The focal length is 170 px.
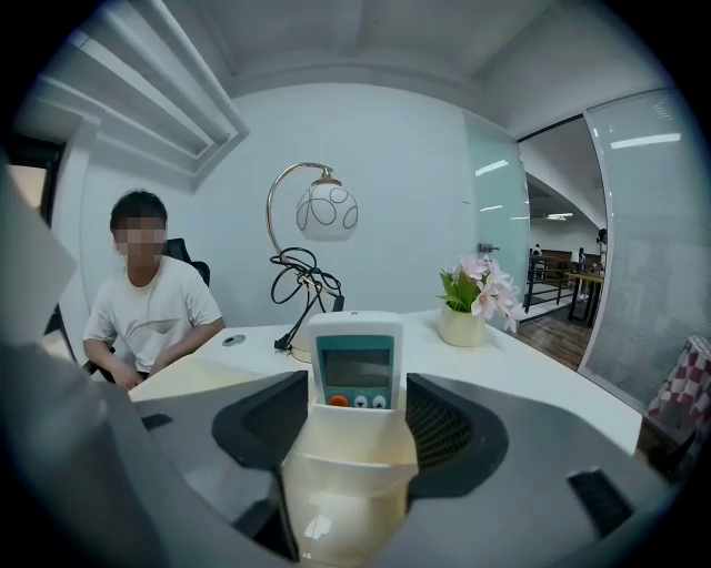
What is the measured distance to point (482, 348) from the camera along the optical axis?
11.93 inches

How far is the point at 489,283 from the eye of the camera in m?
0.271

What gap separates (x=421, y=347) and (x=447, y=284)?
0.155m

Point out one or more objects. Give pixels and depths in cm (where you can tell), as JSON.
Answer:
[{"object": "cream holder", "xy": [346, 472]}, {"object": "white remote control", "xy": [356, 361], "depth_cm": 8.6}]

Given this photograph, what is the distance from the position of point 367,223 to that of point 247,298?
3.429 ft

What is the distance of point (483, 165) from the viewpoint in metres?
1.123

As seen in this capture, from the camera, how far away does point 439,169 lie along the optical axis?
109.7cm

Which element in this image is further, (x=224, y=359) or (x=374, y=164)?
(x=374, y=164)

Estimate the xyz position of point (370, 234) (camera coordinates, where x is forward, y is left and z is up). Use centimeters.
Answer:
(114.3, -10.7, 39.3)

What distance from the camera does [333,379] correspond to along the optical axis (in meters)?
0.088

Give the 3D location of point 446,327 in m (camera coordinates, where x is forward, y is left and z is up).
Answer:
(0.353, -0.208, -0.086)

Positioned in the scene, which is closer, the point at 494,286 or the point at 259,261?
the point at 494,286

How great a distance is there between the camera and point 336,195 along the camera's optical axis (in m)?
0.287

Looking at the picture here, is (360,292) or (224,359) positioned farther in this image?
(360,292)

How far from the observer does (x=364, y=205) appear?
1.098 m

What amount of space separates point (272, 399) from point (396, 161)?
1459 mm

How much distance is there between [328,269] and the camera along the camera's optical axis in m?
1.158

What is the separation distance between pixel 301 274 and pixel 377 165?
117.0 centimetres
